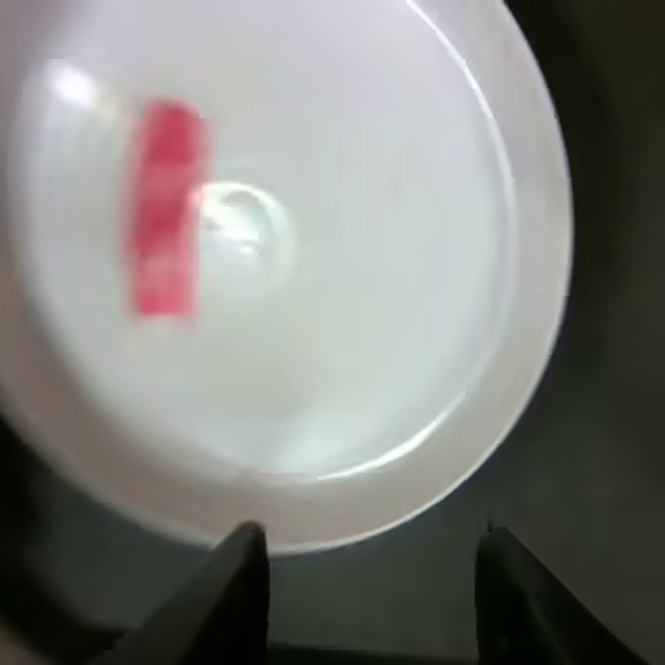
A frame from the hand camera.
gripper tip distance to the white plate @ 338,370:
9.1 cm
